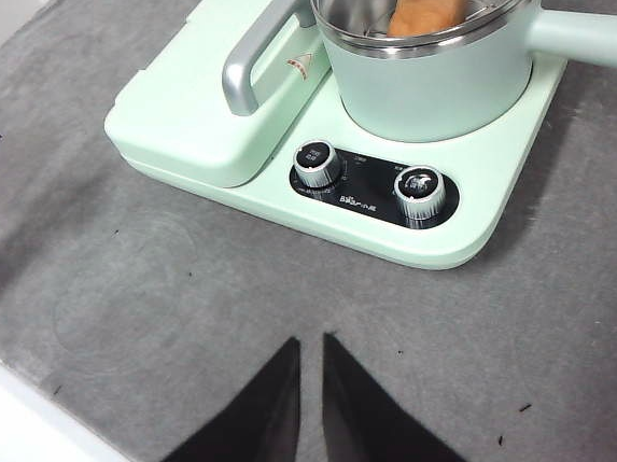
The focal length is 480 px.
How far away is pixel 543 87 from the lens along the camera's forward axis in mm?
366

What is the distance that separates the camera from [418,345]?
0.344 m

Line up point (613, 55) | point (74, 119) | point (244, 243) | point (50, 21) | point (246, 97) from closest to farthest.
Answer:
point (613, 55) < point (246, 97) < point (244, 243) < point (74, 119) < point (50, 21)

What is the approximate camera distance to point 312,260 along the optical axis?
0.407 metres

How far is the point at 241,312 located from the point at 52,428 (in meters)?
0.176

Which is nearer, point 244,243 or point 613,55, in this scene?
point 613,55

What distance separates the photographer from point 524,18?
307 mm

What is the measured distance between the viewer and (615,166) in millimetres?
375

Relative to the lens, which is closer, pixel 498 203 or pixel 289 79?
pixel 498 203

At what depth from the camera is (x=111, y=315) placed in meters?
0.435

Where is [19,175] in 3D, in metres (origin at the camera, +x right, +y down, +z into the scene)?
(-0.346, -0.067, 0.587)

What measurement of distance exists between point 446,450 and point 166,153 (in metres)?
0.376

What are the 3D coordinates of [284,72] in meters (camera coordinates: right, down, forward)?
(-0.020, -0.133, 0.409)

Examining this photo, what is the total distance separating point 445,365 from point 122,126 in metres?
0.336

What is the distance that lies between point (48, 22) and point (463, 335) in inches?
31.91

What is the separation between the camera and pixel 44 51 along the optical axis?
743 mm

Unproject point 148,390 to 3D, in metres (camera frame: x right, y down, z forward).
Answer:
(-0.127, 0.126, 0.384)

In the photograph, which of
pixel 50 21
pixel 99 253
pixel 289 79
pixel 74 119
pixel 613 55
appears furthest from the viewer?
pixel 50 21

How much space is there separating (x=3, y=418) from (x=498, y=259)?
423 mm

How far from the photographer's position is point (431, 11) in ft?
1.084

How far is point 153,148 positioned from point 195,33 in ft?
0.468

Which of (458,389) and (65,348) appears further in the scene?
(65,348)

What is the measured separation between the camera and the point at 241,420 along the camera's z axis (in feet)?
0.268
